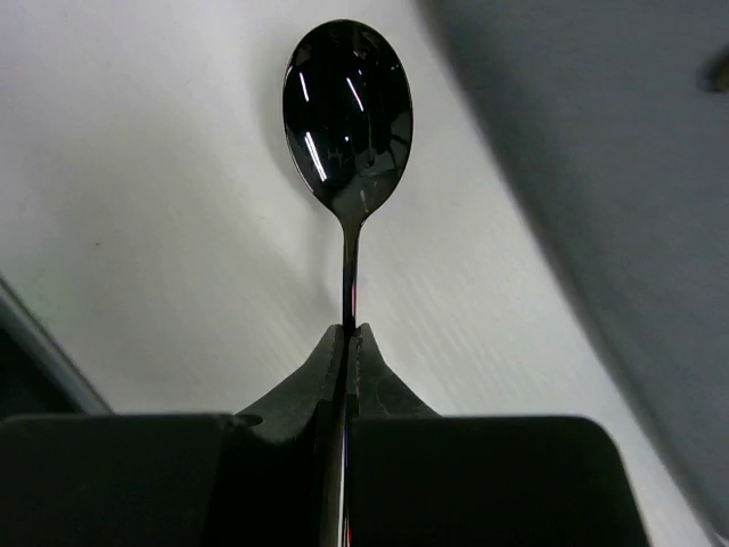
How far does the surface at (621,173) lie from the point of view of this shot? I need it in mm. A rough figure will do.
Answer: Approximately 173 mm
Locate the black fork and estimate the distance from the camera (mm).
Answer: The camera can't see the black fork from here.
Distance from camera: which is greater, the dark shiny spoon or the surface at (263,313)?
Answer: The surface at (263,313)
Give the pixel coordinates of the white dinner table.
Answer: (137,229)
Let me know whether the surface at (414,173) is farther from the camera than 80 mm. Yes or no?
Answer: Yes
